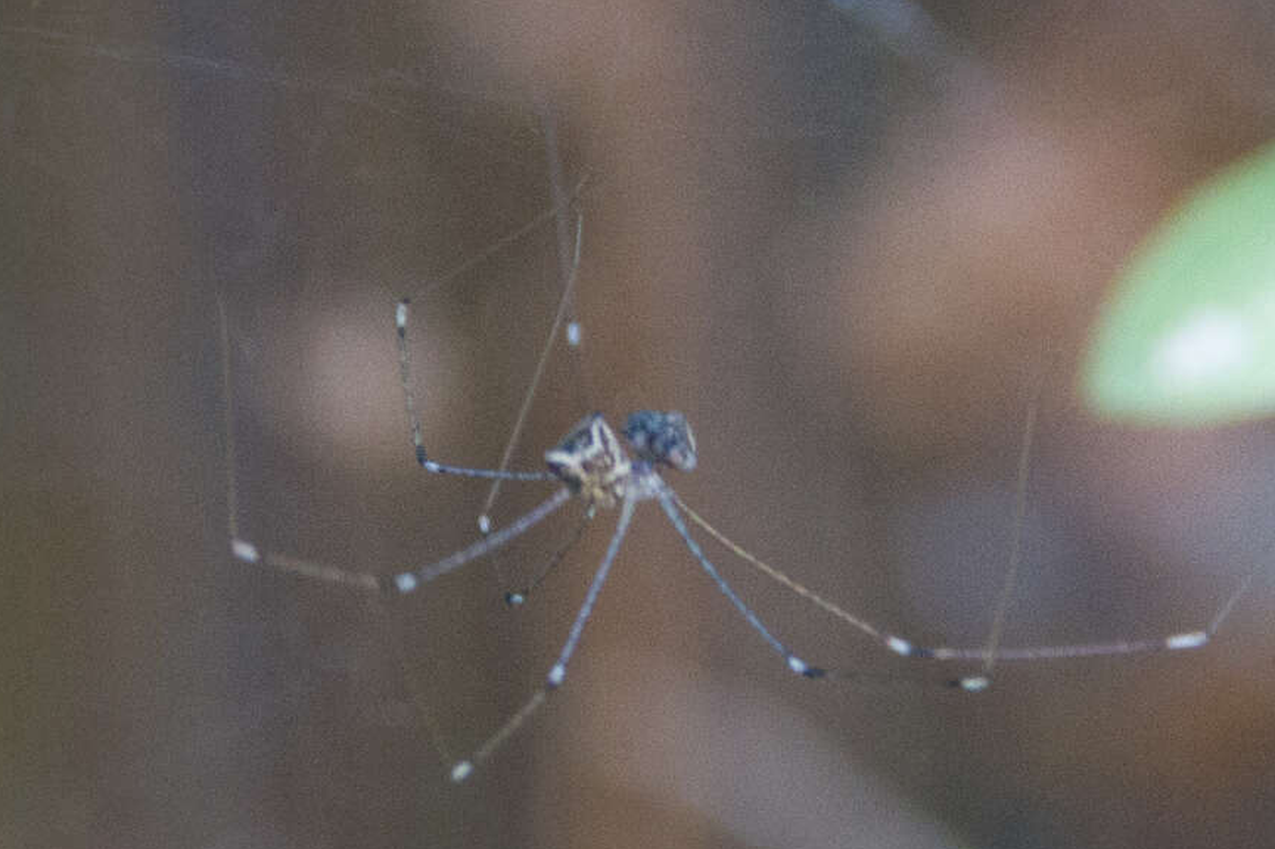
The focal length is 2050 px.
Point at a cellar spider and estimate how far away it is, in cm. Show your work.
Location: (637, 487)
Opposite edges: (229, 459), (1252, 585)
Apparent size = √((1252 - 229)² + (585 - 459)²) = 1031 px
Actual size ≈ 3.9 cm
Depth = focal length × actual size / apparent size = 2050 × 3.9 / 1031 = 7.8 cm
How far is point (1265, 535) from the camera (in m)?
0.075
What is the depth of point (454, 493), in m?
0.079
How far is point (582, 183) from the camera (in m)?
0.074
